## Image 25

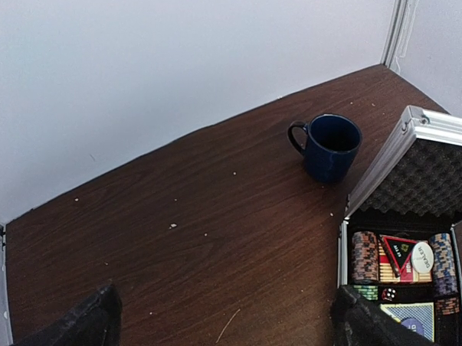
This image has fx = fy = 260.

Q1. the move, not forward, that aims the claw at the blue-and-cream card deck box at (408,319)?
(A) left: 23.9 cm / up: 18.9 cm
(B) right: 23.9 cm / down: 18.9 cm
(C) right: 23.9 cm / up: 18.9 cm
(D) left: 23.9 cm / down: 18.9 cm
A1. B

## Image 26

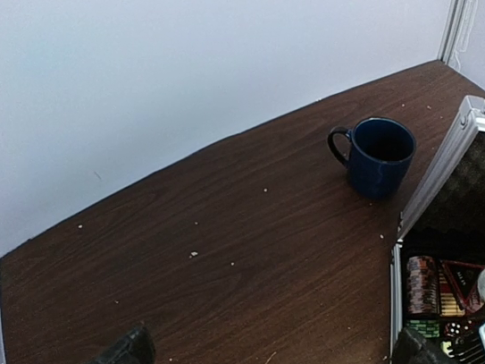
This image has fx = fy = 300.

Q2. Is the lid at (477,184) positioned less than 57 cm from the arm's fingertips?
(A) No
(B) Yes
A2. B

